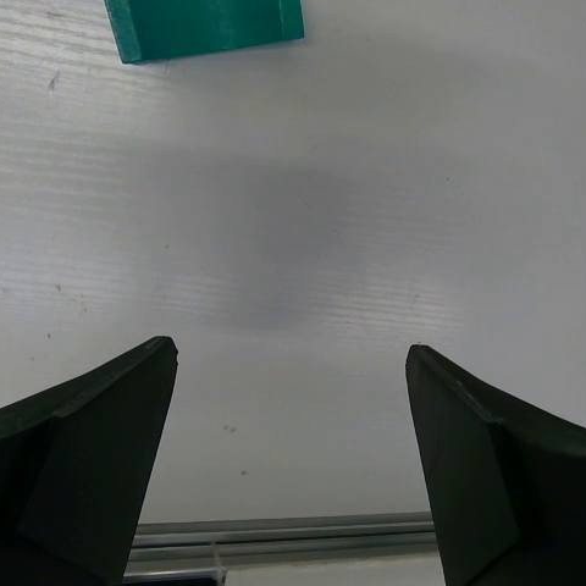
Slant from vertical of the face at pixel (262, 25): 74 deg
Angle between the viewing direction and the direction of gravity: 27 deg
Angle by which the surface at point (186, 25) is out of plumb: 78 deg
